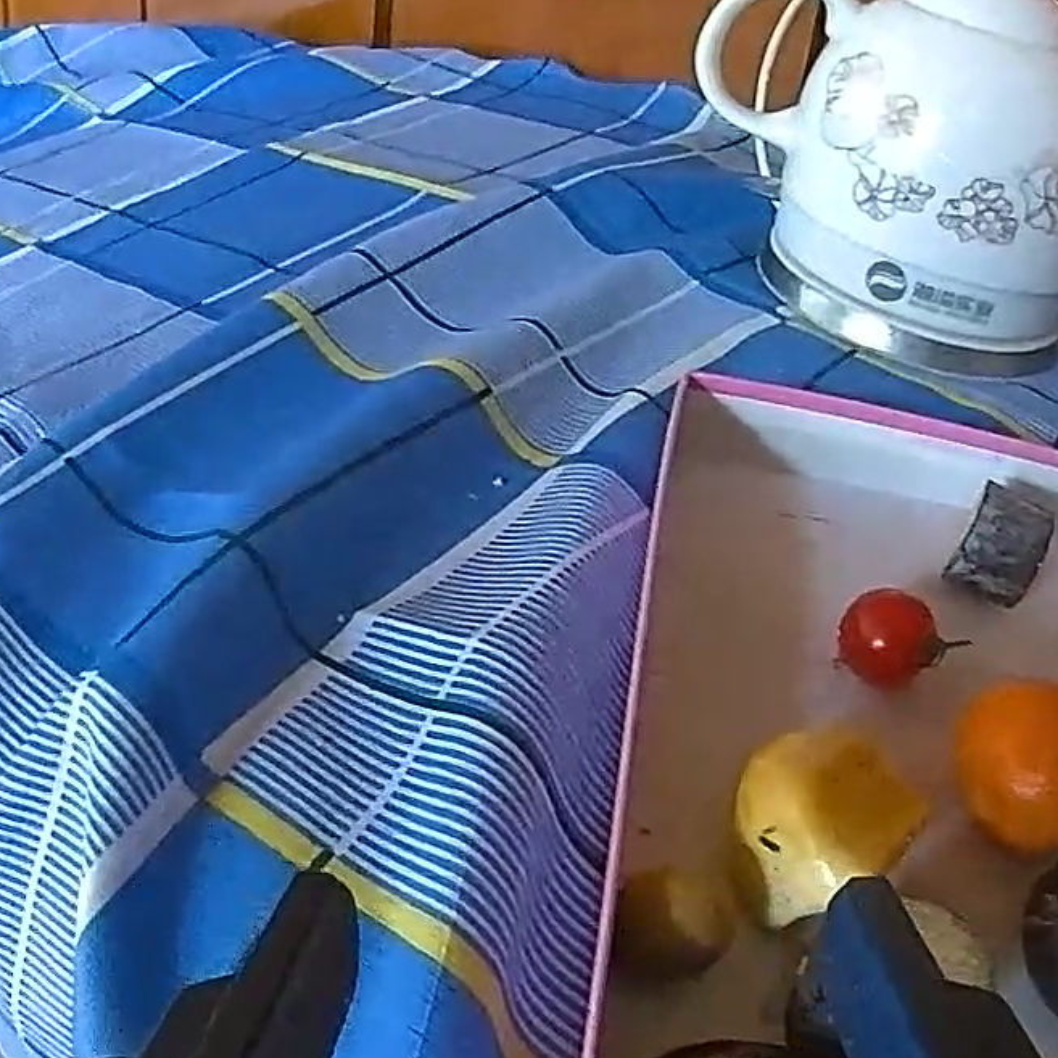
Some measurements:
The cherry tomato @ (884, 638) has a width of 2.7 centimetres.
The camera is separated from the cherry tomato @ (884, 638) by 24.8 centimetres.
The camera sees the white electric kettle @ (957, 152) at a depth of 34.3 centimetres.
